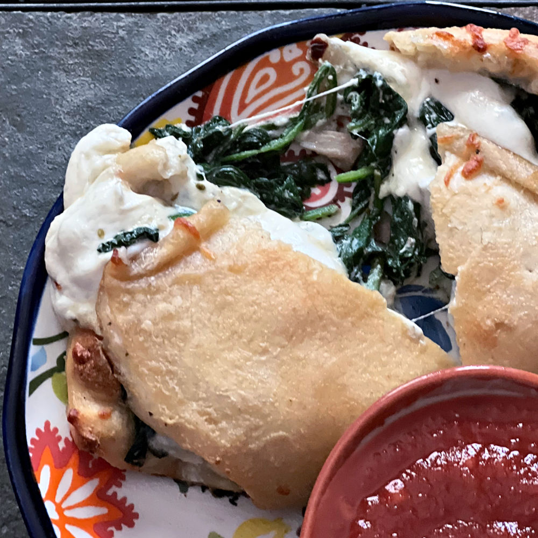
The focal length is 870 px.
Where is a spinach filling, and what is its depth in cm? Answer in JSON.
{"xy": [305, 174], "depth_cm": 28.3}
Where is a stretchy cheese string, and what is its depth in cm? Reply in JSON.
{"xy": [294, 104], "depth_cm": 28.4}
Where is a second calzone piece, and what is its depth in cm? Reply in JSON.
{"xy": [250, 349], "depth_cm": 24.4}
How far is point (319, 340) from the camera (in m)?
0.25
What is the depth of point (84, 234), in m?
0.25
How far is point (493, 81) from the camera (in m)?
0.26
